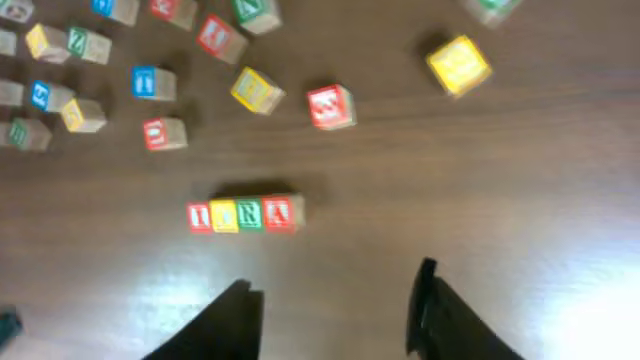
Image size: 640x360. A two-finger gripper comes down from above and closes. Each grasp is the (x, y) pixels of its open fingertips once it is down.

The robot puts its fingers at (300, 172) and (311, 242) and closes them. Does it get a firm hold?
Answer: No

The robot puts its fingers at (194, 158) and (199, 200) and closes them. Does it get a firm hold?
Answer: No

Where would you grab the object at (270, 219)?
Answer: [[247, 186], [251, 235]]

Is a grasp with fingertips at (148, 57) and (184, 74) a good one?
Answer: No

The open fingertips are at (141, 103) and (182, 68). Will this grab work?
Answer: Yes

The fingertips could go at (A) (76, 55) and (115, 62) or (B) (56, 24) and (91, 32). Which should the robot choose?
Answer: A

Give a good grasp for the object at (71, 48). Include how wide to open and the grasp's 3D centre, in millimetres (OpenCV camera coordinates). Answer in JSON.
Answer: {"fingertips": [[82, 68], [114, 28]], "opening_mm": 72, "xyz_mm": [-269, -160, 394]}

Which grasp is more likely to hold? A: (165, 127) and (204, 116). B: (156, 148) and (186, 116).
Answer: B

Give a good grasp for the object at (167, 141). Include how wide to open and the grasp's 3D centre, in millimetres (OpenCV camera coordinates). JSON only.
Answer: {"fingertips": [[171, 112], [188, 146]], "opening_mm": 44, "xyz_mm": [-155, -56, 365]}

